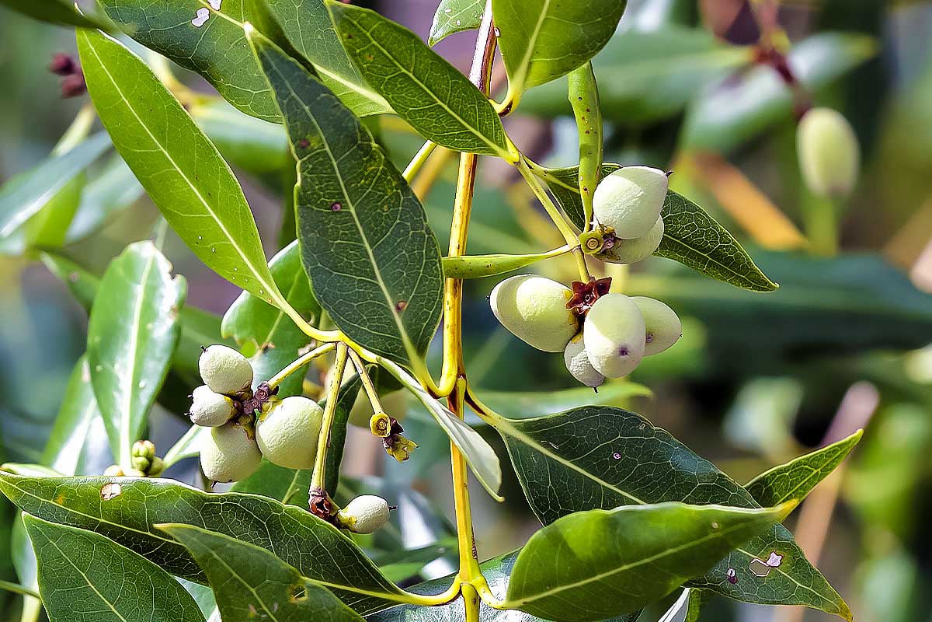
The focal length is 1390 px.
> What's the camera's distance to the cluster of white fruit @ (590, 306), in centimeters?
Maybe 30.2 centimeters.
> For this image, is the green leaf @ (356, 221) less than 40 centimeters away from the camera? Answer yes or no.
yes
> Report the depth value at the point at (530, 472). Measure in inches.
It's roughly 12.5 inches from the lens.
